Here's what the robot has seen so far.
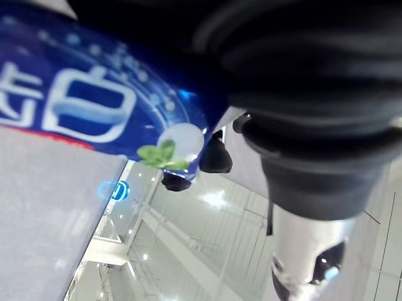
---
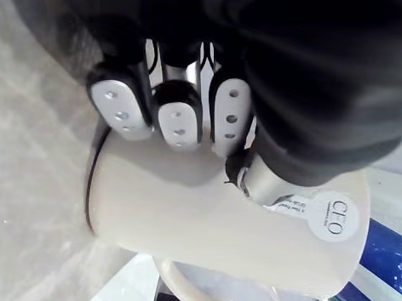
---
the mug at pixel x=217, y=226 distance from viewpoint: 13.3 centimetres
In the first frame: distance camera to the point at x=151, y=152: 8.0 centimetres
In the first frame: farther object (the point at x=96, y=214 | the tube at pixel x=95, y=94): the point at x=96, y=214
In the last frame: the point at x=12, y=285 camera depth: 10.9 centimetres
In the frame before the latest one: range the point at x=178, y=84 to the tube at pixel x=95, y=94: 2.8 centimetres
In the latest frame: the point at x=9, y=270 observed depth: 10.6 centimetres
